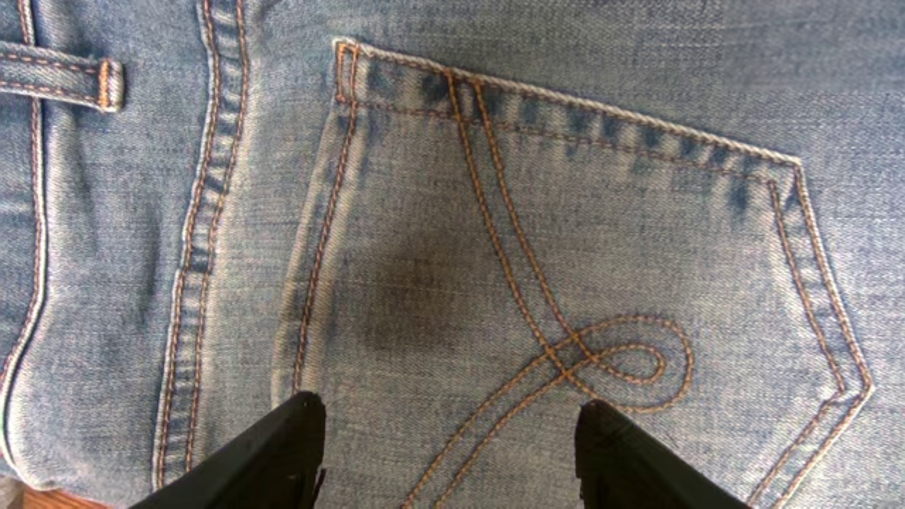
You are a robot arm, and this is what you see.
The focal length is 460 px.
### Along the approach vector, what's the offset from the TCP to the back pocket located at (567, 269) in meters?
About 0.025 m

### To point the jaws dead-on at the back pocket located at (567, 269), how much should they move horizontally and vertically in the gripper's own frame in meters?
0.028 m right, 0.022 m up

